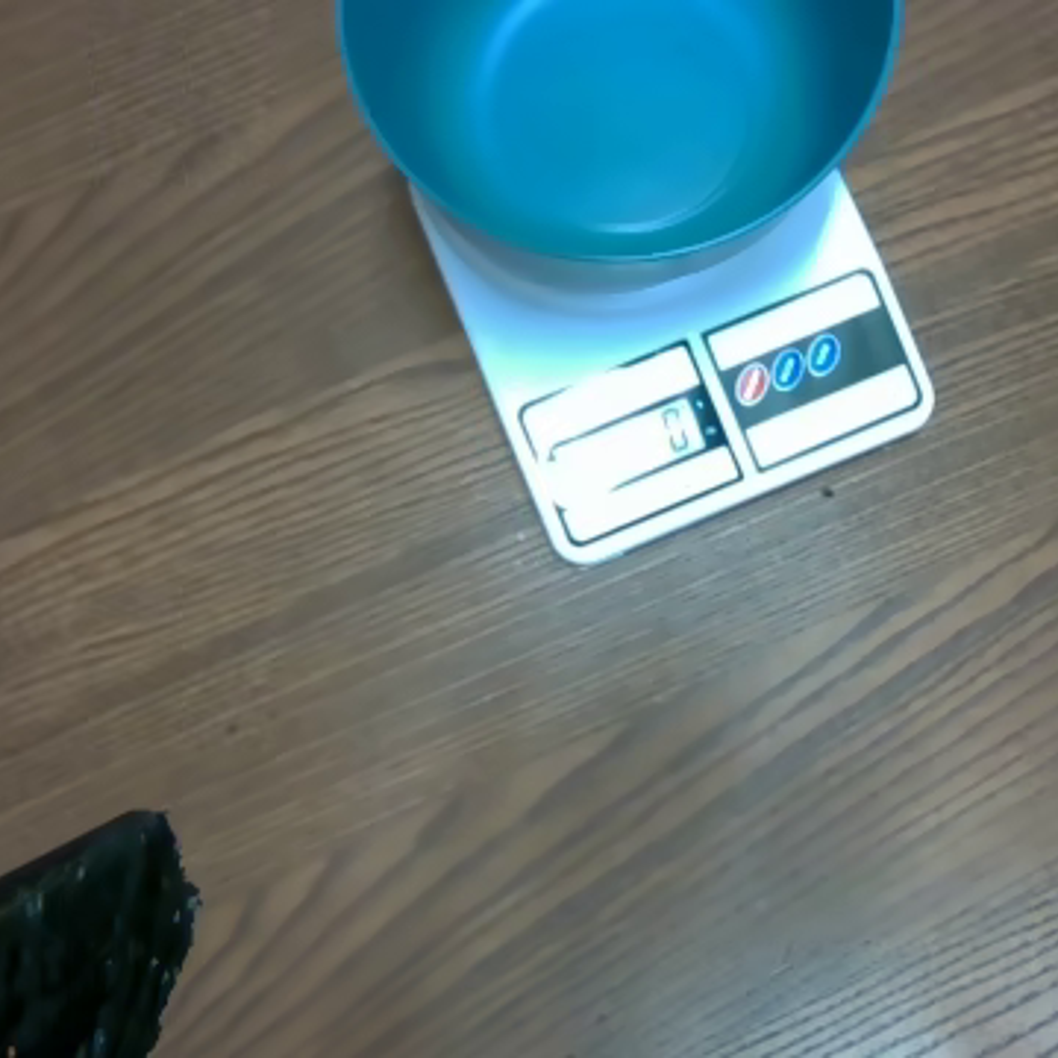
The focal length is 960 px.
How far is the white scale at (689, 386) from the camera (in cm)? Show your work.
Physical size: about 15.1 cm
Edge pixels: (490, 388), (869, 236)
Size in pixels = sqrt((869 - 490)^2 + (388 - 236)^2) = 408 px
Depth = focal length * physical size / size in pixels = 960 * 15.1 / 408 = 35.5 cm
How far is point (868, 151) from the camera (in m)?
0.38
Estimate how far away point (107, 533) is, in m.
0.36
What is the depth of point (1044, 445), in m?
0.37
